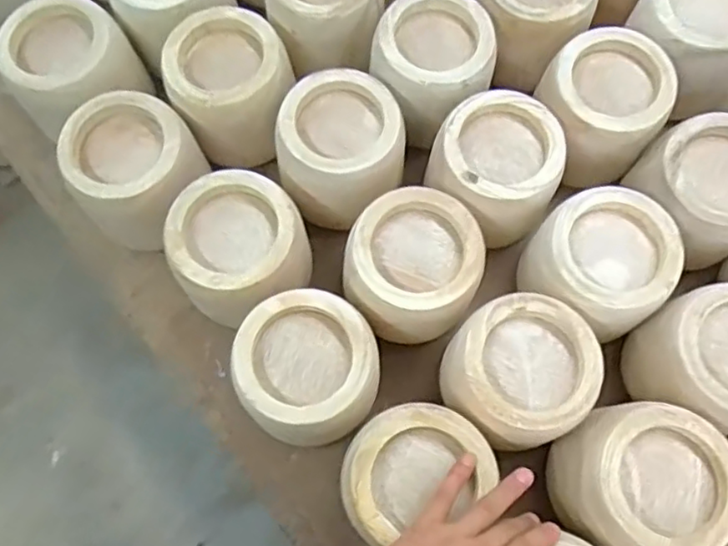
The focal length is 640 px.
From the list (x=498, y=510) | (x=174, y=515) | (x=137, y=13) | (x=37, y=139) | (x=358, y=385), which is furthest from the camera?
(x=174, y=515)

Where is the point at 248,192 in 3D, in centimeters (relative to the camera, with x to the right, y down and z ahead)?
(-11.1, -7.7, 61.2)

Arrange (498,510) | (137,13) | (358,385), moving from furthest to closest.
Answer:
1. (137,13)
2. (358,385)
3. (498,510)

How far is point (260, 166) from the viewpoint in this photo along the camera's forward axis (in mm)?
712

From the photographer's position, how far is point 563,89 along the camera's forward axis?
637 mm

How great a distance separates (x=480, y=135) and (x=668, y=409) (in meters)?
0.305

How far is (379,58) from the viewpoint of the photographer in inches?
25.70

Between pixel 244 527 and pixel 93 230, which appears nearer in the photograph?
pixel 93 230

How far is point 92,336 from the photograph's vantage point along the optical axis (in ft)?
4.487

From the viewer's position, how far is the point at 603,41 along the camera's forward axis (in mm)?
637

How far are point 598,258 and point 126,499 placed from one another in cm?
103.0

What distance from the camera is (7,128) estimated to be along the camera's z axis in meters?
0.769

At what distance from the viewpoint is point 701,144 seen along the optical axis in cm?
62.6

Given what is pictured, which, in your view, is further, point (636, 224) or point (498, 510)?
point (636, 224)

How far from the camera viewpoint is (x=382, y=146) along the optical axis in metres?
0.616

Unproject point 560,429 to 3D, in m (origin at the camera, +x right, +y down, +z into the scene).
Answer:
(0.167, 0.133, 0.541)

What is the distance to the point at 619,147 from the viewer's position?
0.651 metres

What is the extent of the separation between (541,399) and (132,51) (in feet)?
1.803

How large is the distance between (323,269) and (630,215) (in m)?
0.325

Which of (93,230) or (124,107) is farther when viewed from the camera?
(93,230)

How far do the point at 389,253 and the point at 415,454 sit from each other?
185mm

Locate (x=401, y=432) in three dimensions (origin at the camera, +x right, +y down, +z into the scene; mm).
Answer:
(32, 133, 535)

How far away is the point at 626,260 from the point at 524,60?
0.825ft
